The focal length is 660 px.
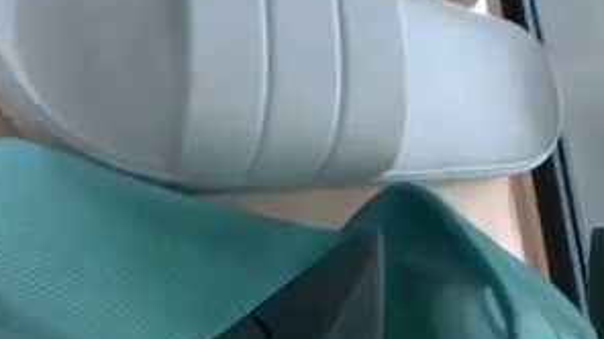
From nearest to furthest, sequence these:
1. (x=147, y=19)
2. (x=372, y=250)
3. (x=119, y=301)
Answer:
(x=372, y=250) < (x=119, y=301) < (x=147, y=19)

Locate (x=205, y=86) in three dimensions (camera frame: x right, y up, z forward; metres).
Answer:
(-0.028, 0.025, 0.207)

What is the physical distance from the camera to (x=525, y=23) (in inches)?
16.70

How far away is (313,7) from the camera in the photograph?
0.216m

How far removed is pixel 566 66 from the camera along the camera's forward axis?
6.563 ft

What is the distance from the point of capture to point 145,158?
21.8 cm

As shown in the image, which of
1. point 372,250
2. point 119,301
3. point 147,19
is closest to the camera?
point 372,250

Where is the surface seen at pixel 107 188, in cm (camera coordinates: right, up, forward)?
(-5.5, -0.5, 21.0)

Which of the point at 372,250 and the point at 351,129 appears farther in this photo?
the point at 351,129

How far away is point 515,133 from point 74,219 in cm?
18.6

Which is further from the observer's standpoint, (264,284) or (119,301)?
(264,284)

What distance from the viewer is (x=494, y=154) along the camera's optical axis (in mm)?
287

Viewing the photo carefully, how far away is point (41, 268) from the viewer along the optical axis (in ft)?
0.624

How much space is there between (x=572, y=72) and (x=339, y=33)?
1999 mm

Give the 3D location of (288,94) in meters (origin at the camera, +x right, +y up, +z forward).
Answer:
(-0.003, 0.023, 0.210)

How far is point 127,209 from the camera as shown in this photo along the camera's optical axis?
210 mm

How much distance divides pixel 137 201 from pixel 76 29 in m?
0.054

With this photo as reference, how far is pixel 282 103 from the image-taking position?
0.687 ft

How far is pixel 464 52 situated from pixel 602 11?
2.196m

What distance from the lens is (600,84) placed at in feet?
6.825

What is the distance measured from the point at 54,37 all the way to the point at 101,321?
0.083 meters

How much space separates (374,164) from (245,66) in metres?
0.055
